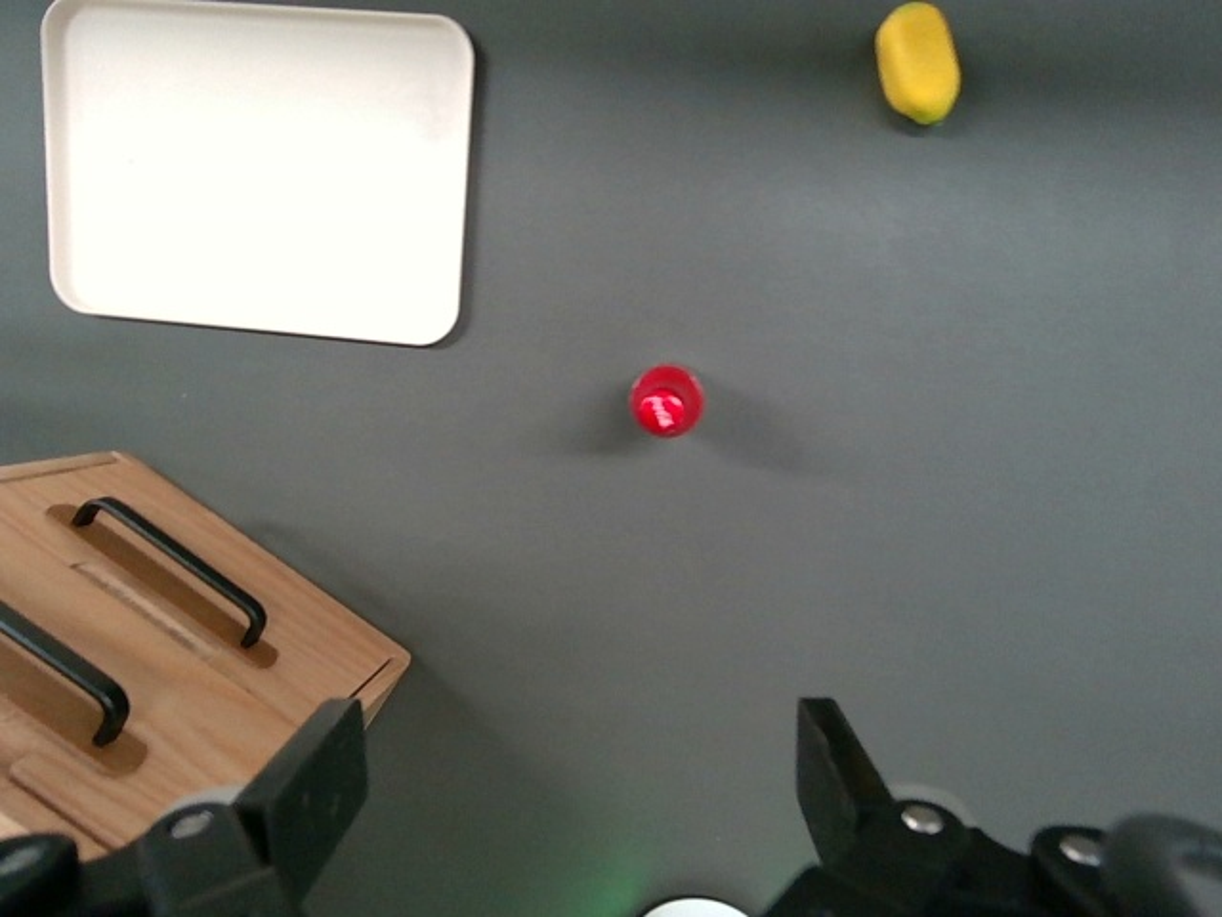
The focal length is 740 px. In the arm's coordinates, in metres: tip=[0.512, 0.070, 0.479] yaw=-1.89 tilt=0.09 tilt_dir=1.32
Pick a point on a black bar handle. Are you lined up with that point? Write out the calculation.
Black bar handle: at (20, 629)
Spot straight below the gripper: (661, 443)
Offset right in the picture ≈ -0.353 m
Offset up in the picture ≈ -0.072 m
Picture right, in the arm's axes = (cos(yaw), sin(yaw)) = (cos(-1.89), sin(-1.89)) = (-0.314, -0.949)
Picture up, in the arm's axes = (-sin(yaw), cos(yaw)) = (0.949, -0.314)
Move = offset right × picture right + offset up × picture up = -0.353 × (-0.314, -0.949) + (-0.072) × (0.949, -0.314) = (0.043, 0.358) m
New position = tip + move = (0.512, 0.070) + (0.043, 0.358) = (0.555, 0.428) m
Distance to move = √(0.043² + 0.358²) = 0.361 m
Lined up (within 0.02 m)? 0.361 ≥ 0.02, so no
